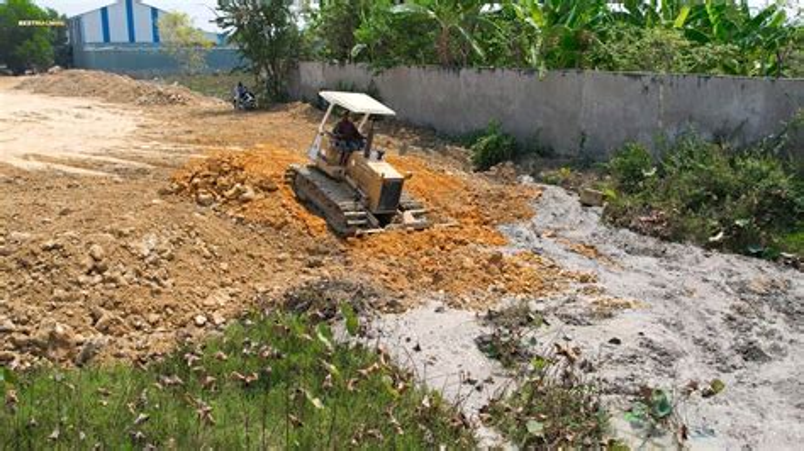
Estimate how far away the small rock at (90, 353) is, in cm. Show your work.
Opposite edges: (103, 337), (76, 364)
Real size: about 34.0 cm
Apparent size = sqrt((103 - 76)^2 + (364 - 337)^2) = 38 px
Focal length: about 820 px
Depth = focal length * real size / apparent size = 820 * 34.0 / 38 = 733.7 cm
